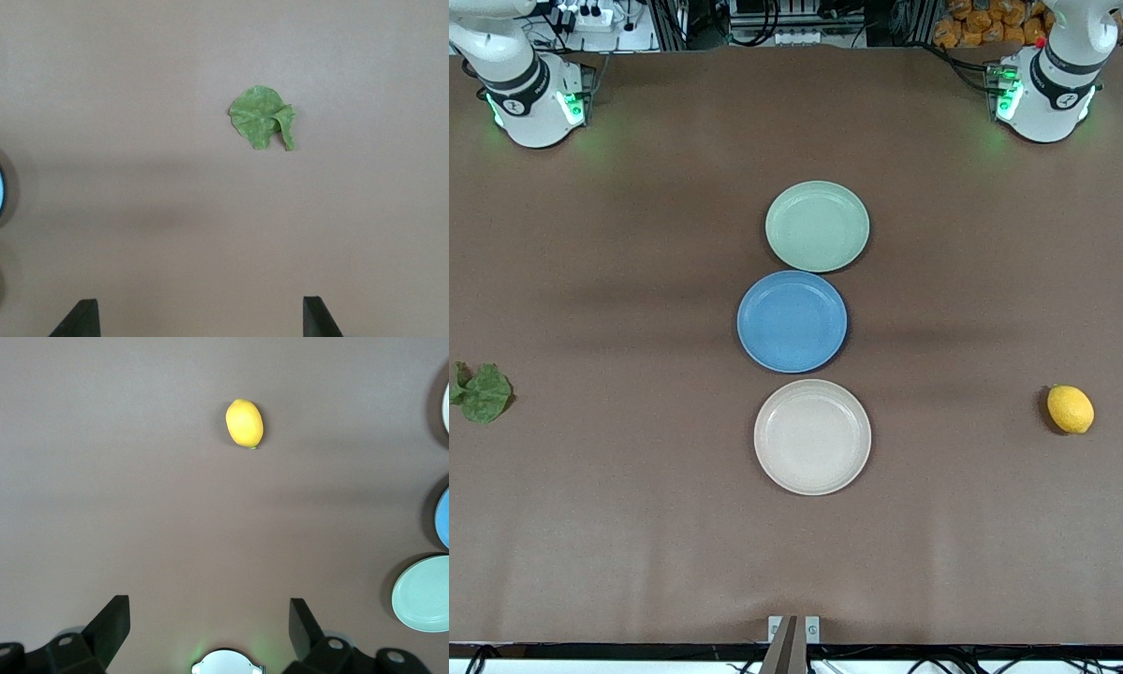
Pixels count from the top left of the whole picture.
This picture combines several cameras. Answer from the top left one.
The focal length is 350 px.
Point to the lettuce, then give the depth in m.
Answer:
(261, 117), 0.604 m

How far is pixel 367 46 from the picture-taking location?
0.588 m

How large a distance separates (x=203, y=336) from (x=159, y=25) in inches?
23.08

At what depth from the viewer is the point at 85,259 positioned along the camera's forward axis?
659 millimetres

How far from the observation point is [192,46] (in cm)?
59.4

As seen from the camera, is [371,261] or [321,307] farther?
[371,261]

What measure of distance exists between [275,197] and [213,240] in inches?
5.62

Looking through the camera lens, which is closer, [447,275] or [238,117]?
[238,117]

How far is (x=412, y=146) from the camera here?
0.612m

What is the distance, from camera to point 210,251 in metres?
0.651

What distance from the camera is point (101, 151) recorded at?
62.6 centimetres

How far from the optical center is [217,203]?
0.636 m

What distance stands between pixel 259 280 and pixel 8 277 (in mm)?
489

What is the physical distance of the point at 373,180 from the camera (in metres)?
0.623

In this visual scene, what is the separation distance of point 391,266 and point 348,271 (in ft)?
0.262

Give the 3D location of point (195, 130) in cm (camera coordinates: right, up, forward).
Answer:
(-5.1, 6.7, 61.7)

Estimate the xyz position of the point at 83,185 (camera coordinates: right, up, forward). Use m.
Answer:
(-0.259, -0.032, 0.637)

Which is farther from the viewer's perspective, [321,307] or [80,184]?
[80,184]
